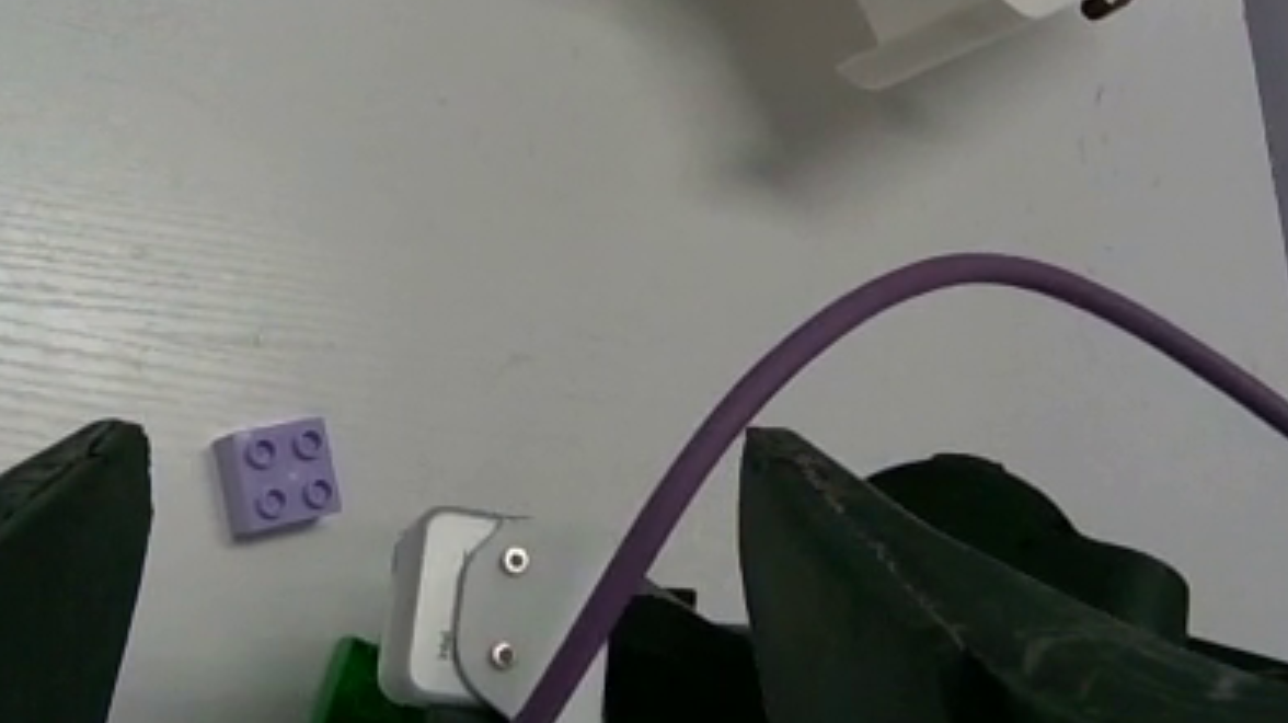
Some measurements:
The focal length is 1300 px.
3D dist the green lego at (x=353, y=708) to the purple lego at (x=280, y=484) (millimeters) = 75
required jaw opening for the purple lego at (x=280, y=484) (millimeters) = 35
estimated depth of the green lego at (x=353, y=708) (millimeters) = 409
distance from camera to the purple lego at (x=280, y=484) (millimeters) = 408
